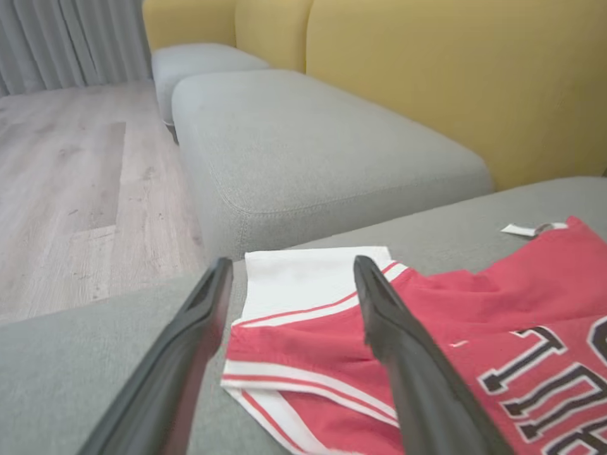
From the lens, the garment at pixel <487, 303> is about twenty-four centimetres away.
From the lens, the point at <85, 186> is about one hundred twenty centimetres away.
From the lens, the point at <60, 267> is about eighty-two centimetres away.
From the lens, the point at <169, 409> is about six centimetres away.
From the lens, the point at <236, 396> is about nineteen centimetres away.
